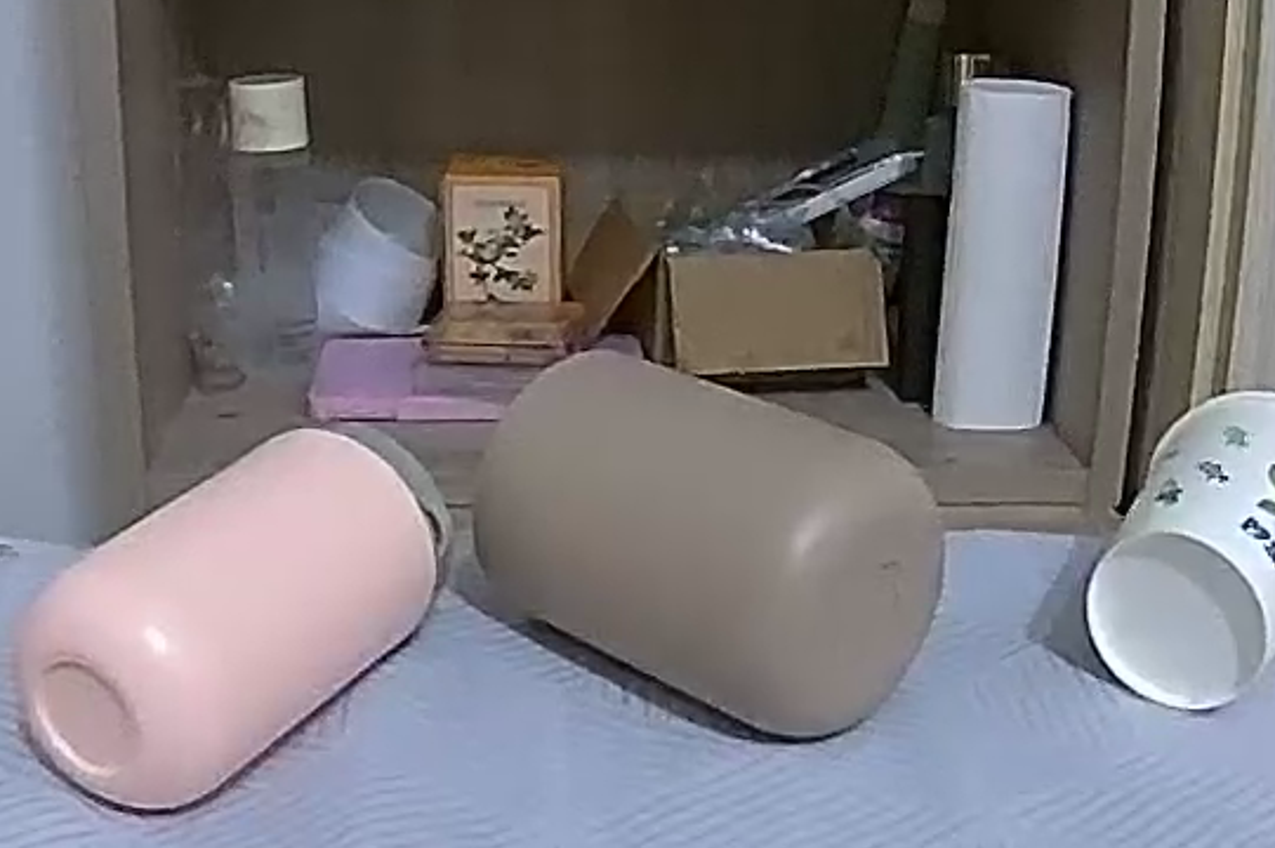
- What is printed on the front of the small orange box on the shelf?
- A dark leafy branch design
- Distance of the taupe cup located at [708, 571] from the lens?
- 415 millimeters, roughly.
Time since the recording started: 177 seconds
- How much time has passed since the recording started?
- 177 seconds
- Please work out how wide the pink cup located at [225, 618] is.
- Somewhere near 62 millimeters.
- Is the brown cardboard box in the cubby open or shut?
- The cardboard box is open, with things sticking out of the top.
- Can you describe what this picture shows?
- Three cup-like containers, one pink, one taupe and one white with a printed design, lie on their sides on a pale cloth in front of a wooden cubby holding boxes and other items.
